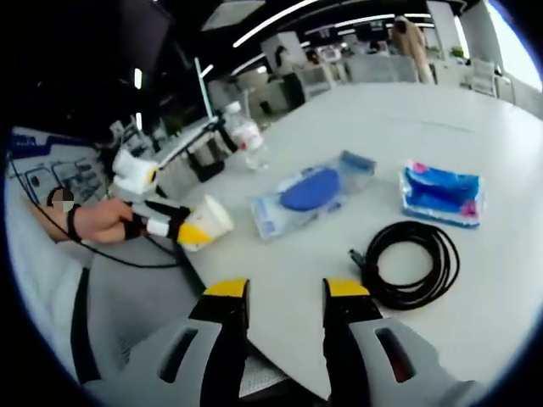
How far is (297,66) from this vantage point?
110.79 inches

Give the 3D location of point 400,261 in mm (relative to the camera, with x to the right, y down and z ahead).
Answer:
(134, 69, 159)

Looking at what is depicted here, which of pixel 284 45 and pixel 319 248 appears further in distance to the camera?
pixel 284 45

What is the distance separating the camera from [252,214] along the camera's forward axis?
324 mm

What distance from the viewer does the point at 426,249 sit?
151 mm

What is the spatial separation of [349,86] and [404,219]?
3.308 feet

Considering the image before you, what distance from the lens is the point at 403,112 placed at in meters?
0.402

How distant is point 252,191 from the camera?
1.259 feet

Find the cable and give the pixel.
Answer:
(416, 264)

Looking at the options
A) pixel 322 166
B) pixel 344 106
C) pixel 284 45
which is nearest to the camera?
pixel 322 166

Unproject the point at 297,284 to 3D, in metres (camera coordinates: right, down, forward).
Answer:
(0.020, 0.100, 0.195)

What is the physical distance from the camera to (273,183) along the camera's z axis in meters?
0.373

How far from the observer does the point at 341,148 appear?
37.4 centimetres

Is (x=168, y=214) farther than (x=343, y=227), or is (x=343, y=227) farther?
(x=168, y=214)

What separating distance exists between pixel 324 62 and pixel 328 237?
2.879 meters

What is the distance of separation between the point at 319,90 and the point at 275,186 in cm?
256.8

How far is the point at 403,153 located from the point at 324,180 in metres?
0.174

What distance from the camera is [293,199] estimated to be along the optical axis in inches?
11.55
